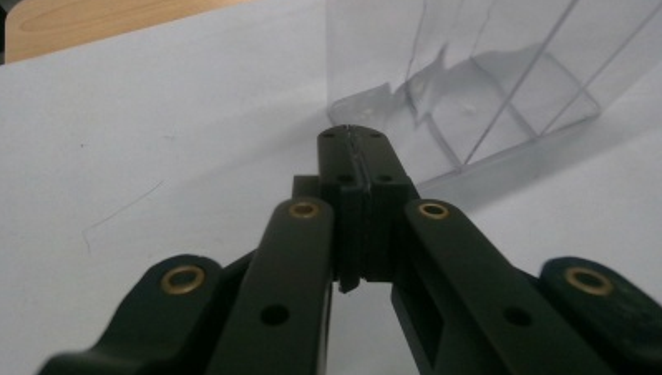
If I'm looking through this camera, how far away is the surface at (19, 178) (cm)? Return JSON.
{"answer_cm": 15.7}

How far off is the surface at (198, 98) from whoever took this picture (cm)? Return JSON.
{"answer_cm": 18.2}

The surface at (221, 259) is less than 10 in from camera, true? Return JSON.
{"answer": true}

